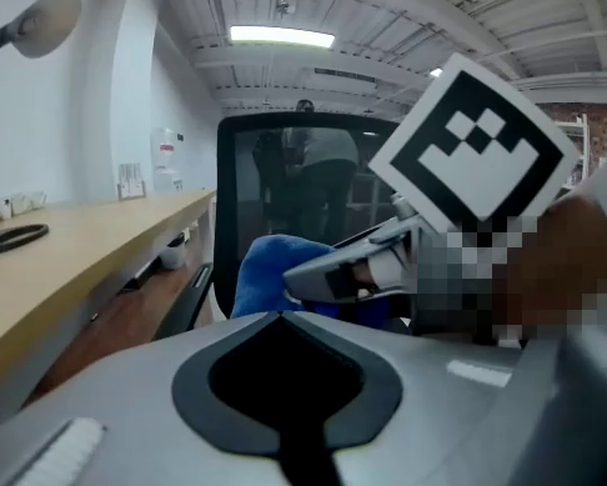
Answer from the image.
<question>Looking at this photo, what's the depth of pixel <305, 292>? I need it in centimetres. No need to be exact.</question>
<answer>15 centimetres</answer>
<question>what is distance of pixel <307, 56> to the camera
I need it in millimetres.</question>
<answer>2478 millimetres</answer>
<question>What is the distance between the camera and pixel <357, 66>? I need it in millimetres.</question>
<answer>2750 millimetres</answer>
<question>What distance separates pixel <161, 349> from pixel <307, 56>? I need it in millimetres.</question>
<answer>4139 millimetres</answer>
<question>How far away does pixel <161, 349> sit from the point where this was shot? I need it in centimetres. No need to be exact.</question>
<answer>6 centimetres</answer>
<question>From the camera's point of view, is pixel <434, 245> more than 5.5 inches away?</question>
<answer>no</answer>
